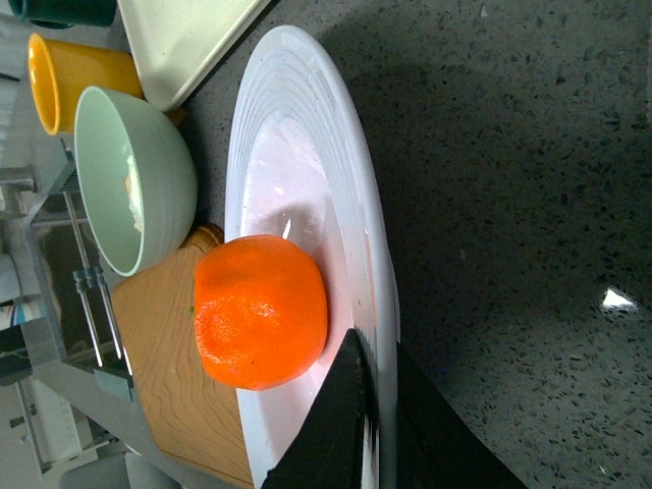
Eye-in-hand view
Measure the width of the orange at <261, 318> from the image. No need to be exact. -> 5 cm
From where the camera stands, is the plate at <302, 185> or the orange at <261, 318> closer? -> The orange
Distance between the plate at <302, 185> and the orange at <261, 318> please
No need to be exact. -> 6 cm
